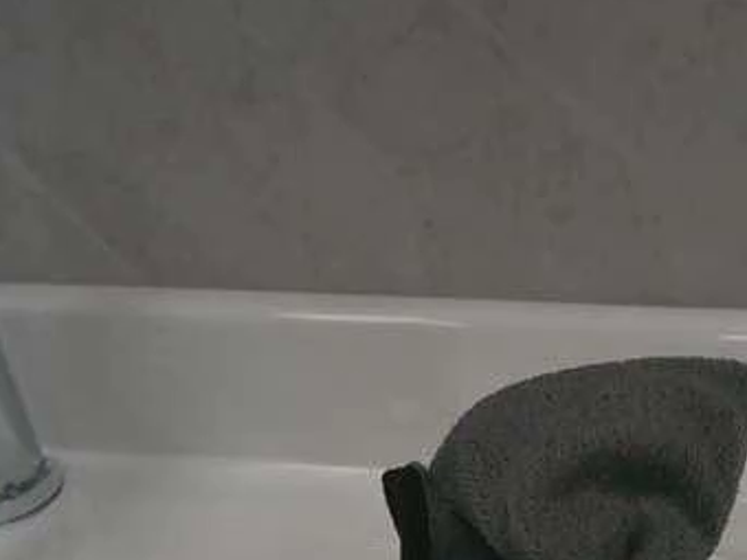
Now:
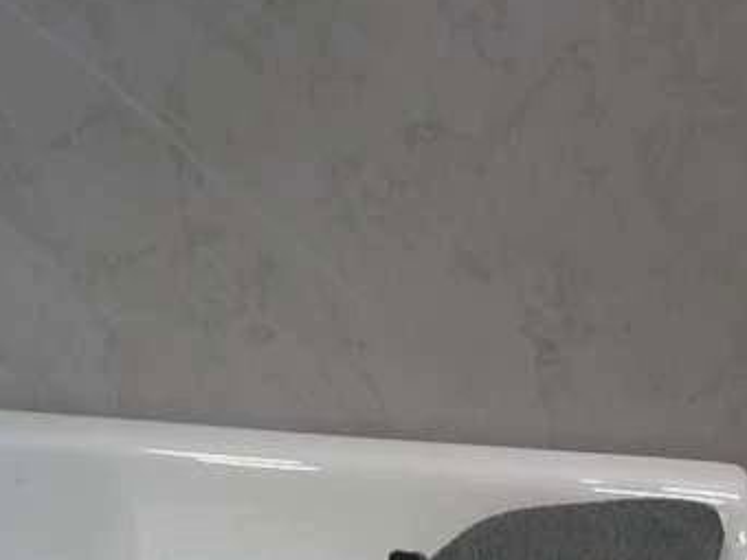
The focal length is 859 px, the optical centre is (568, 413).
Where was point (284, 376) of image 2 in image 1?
[581, 251]
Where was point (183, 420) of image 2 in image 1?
[488, 297]
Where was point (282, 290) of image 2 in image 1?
[583, 170]
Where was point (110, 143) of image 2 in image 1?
[438, 42]
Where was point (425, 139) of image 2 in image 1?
[722, 15]
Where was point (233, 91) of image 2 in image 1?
out of view
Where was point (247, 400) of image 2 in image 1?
[546, 276]
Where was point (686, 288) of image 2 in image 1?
out of view
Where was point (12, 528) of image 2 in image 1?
[351, 395]
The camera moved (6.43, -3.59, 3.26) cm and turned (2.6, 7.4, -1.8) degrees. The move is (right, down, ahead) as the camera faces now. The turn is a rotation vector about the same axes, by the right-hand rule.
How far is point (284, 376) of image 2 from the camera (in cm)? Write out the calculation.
In image 1: (581, 251)
Lens distortion: small
With the camera's turn undone = (581, 251) rotated by (-2.6, -7.4, 1.8) degrees = (474, 289)
Disparity in x = 474 - 284 = 190 px
Pixels from centre = 474 - 568 = -94 px
Depth = (focal length * move right - pixels from centre * move ahead) / disparity = (859 * 6.43 - (-94) * 3.26) / 190 = (5523.37 - (-306.44)) / 190 = 5829.81 / 190 = 30.7 cm
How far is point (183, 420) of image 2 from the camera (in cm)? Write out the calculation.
In image 1: (488, 297)
Lens distortion: small
With the camera's turn undone = (488, 297) rotated by (-2.6, -7.4, 1.8) degrees = (378, 330)
Disparity in x = 378 - 183 = 195 px
Pixels from centre = 378 - 568 = -190 px
Depth = (focal length * move right - pixels from centre * move ahead) / disparity = (859 * 6.43 - (-190) * 3.26) / 195 = (5523.37 - (-619.4)) / 195 = 6142.77 / 195 = 31.5 cm
